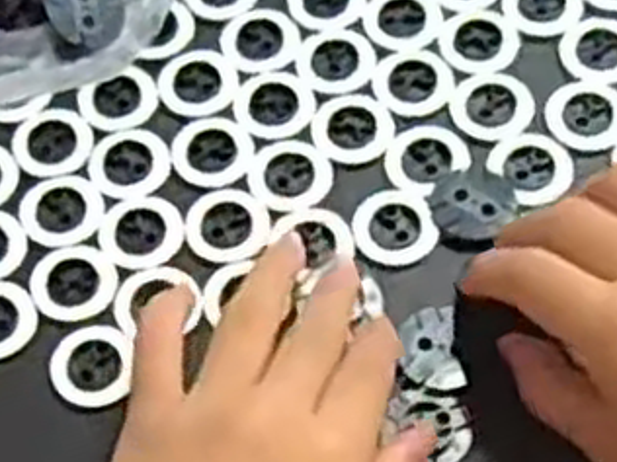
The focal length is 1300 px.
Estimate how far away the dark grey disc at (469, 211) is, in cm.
43.2
